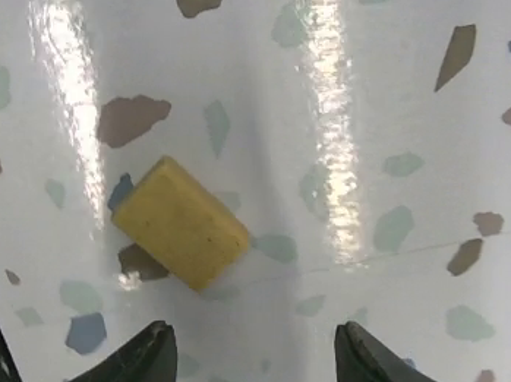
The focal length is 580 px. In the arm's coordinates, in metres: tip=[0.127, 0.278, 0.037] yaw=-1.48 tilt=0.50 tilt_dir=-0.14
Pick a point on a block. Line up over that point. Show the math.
Block: at (182, 224)
Where the gripper would land: (242, 283)
Gap right in the picture ≈ -0.017 m
Gap up in the picture ≈ 0.025 m
Picture right, in the arm's axes = (cos(yaw), sin(yaw)) = (cos(-1.48), sin(-1.48)) = (0.091, -0.996)
Picture up, in the arm's axes = (-sin(yaw), cos(yaw)) = (0.996, 0.091)
Move = gap right × picture right + gap up × picture up = -0.017 × (0.091, -0.996) + 0.025 × (0.996, 0.091) = (0.023, 0.019) m
Target = tip + move = (0.127, 0.278) + (0.023, 0.019) = (0.150, 0.297) m
Distance to move = √(0.023² + 0.019²) = 0.030 m
Already lined up (within 0.02 m)? 0.030 ≥ 0.02, so no
